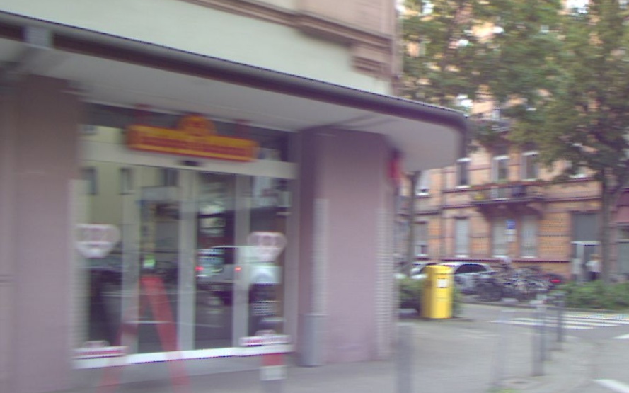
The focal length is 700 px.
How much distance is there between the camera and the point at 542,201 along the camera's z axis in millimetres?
32938

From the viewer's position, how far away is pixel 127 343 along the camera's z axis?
9.41m

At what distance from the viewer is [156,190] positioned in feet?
59.9

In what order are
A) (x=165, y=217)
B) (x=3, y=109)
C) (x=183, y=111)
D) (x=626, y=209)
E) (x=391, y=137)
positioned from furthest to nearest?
(x=626, y=209) → (x=165, y=217) → (x=391, y=137) → (x=183, y=111) → (x=3, y=109)

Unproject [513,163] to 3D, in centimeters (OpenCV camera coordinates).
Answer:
(1010, -164, 3460)

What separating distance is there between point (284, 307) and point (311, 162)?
1.88 meters

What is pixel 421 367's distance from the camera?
327 inches

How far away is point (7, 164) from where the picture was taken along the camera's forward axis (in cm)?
692

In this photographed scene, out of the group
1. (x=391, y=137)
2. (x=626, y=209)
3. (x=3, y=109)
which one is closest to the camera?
(x=3, y=109)

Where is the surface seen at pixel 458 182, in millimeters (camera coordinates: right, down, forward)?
(7916, -738, 37499)

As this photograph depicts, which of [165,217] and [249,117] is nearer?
[249,117]

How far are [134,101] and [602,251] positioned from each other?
68.0ft

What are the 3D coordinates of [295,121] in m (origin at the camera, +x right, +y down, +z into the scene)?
(-0.22, -0.93, 9.23)

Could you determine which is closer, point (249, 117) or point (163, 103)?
point (163, 103)

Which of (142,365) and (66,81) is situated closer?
(66,81)

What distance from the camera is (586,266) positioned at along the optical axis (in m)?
29.0

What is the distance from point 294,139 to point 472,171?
28937 mm

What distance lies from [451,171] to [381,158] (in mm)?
29017

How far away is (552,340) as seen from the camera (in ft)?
37.5

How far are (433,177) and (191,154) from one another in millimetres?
31782

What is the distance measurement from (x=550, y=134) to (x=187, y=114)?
1905 cm

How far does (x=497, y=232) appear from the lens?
116 ft

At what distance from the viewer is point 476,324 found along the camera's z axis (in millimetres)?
13864
